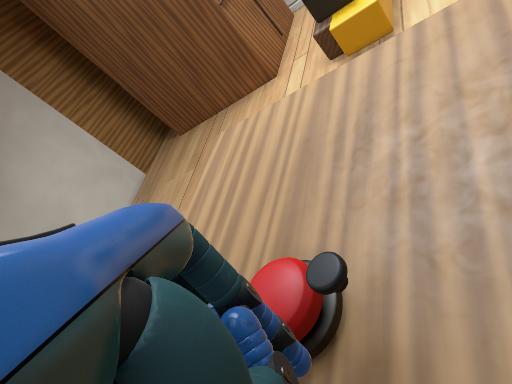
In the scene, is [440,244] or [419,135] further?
[419,135]

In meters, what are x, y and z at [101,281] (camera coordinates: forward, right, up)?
(0.073, -0.032, -0.019)

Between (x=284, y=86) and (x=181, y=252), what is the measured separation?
2565mm

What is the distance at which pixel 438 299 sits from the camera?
28.8 cm

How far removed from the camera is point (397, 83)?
0.485m

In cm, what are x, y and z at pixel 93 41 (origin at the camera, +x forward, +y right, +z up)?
(282.5, -132.0, 122.3)

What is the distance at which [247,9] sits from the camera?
105.35 inches

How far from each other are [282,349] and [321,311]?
20.2cm

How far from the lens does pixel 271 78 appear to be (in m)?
2.756

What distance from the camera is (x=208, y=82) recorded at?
291.4cm

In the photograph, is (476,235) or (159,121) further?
(159,121)

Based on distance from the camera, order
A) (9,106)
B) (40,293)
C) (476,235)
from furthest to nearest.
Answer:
(9,106) > (476,235) > (40,293)

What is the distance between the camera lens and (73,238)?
0.265 ft

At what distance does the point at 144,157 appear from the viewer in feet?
11.783

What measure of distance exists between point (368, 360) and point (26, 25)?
382.1 cm

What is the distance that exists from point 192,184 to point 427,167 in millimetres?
2361

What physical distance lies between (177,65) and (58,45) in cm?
128.9

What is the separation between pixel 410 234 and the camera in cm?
33.9

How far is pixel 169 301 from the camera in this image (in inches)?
3.23

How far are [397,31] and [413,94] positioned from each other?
5.890ft

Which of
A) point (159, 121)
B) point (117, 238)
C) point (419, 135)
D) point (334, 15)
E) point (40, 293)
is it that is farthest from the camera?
point (159, 121)

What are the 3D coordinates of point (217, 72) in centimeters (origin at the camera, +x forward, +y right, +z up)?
(281.6, -31.2, 96.8)

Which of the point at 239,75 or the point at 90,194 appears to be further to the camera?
the point at 90,194
